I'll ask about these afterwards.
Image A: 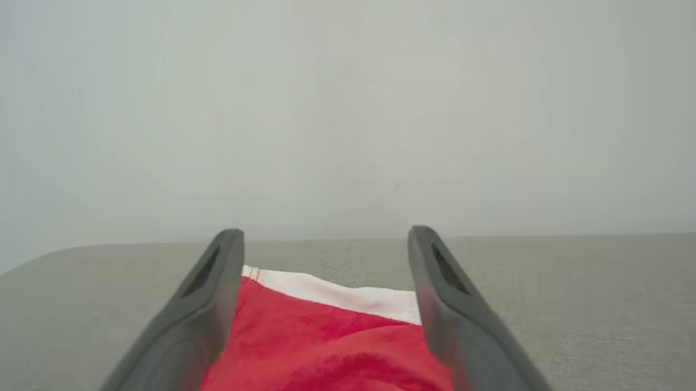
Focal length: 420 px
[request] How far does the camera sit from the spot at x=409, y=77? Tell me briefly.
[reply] 0.539 m.
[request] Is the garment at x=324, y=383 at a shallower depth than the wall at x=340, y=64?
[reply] Yes
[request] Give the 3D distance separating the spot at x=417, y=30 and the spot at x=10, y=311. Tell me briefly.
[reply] 0.561 m or so.
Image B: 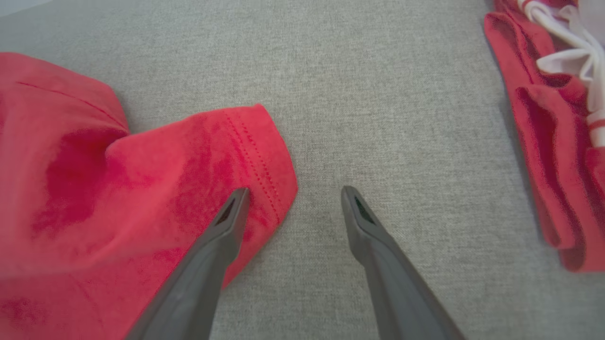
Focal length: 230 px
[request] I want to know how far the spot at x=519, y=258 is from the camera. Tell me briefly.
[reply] Maybe 0.098 m.
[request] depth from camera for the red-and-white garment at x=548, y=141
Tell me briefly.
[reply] Approximately 0.101 m.
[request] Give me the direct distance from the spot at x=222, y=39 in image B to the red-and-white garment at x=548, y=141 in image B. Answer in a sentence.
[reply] I'd say 0.197 m.
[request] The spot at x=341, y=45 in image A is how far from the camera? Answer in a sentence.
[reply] The camera is 0.542 m from the spot at x=341, y=45 in image A.
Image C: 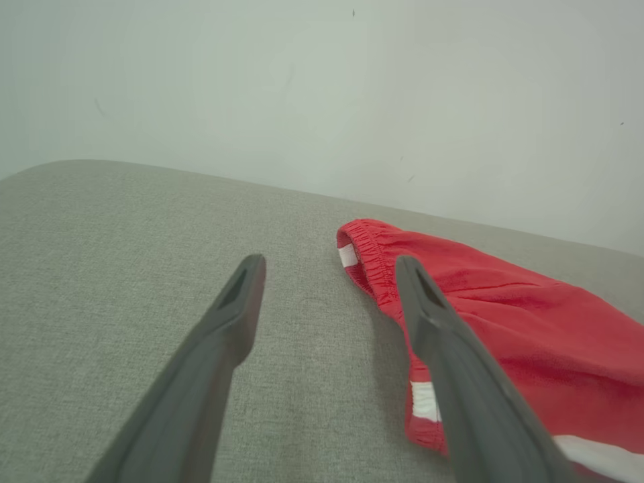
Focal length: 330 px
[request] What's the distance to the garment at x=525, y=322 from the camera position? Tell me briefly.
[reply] Looks like 0.230 m.
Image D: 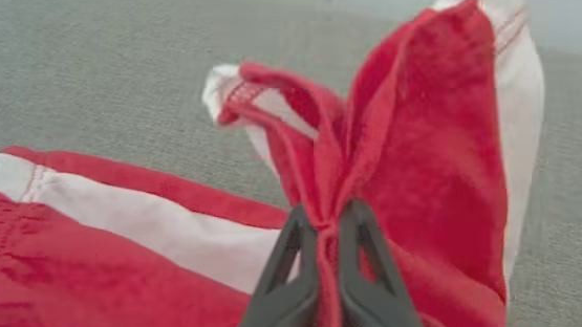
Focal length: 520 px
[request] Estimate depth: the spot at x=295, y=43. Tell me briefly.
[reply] 0.315 m, roughly.
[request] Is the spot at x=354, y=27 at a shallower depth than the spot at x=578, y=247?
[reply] No
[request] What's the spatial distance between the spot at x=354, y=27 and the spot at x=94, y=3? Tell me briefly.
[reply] Approximately 0.168 m.
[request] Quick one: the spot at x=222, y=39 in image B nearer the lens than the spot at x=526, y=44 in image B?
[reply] No
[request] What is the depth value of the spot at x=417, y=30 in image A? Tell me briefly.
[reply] Roughly 0.514 m from the viewpoint.
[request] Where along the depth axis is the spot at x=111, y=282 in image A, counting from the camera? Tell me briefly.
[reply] 0.440 m.
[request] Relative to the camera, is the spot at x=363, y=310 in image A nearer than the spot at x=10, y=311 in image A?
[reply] Yes
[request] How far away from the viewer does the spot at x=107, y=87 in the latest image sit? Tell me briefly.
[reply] Roughly 0.279 m from the viewpoint.
